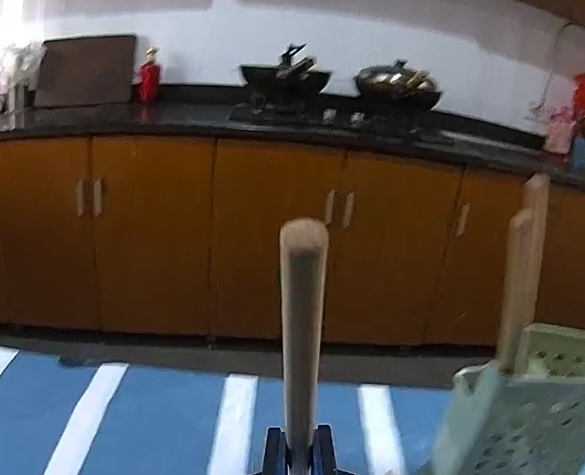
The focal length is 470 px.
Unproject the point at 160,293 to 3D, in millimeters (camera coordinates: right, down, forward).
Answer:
(-428, 173, 1470)

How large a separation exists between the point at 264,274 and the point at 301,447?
1.375 m

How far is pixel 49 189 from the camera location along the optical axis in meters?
1.315

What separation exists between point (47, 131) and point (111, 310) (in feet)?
2.079

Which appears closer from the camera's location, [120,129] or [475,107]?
[120,129]

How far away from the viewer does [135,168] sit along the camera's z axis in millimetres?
1323

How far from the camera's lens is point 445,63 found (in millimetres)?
1827

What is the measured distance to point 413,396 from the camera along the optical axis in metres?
0.438

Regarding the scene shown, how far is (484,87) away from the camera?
1.863 metres

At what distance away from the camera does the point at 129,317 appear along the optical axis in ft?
4.899

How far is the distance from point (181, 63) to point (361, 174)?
905 mm

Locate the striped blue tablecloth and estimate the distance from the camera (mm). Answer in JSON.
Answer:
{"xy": [120, 438], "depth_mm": 342}

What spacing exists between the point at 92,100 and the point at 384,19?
1.200 m

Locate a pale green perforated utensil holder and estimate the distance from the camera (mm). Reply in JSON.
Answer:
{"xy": [519, 430], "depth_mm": 264}

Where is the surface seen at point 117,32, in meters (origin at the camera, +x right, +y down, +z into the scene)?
(-0.699, -0.867, 1.688)

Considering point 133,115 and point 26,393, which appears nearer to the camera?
point 26,393

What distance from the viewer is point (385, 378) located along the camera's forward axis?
1498 millimetres

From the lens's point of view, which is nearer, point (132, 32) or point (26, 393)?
point (26, 393)

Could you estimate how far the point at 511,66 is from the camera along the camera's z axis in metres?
1.835

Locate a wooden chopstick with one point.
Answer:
[302, 331]
